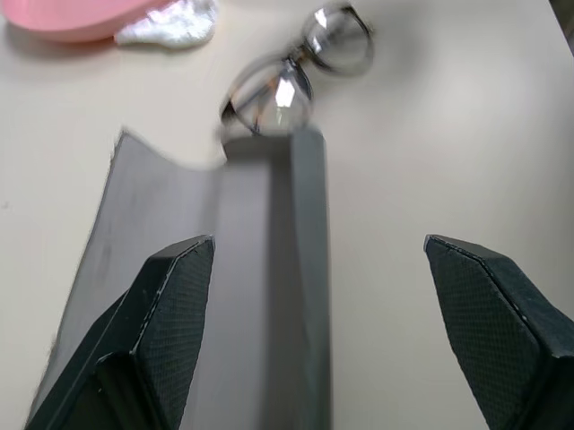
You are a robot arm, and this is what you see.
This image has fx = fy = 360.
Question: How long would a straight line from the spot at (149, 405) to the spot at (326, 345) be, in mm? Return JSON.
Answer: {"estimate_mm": 82}

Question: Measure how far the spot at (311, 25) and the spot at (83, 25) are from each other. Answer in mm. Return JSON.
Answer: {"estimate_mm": 186}

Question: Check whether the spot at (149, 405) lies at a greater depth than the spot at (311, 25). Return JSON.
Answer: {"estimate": false}

